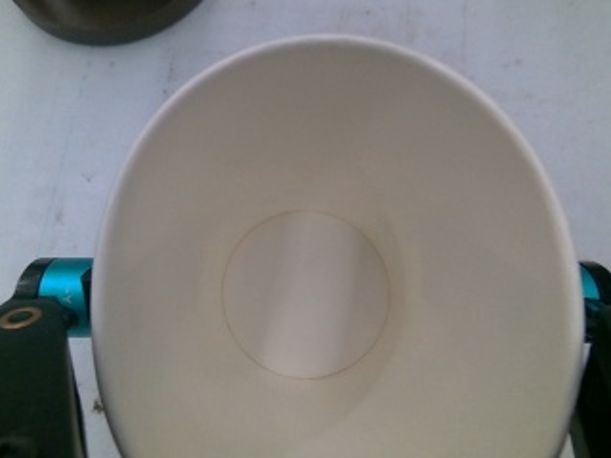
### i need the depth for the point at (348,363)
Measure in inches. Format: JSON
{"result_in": 4.4}

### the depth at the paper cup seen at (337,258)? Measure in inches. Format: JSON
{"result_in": 4.7}

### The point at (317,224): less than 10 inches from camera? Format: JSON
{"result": true}

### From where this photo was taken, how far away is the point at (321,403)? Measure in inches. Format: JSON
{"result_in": 3.9}

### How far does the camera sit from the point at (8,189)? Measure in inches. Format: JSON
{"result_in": 6.3}

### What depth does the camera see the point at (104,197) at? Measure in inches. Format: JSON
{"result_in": 6.2}

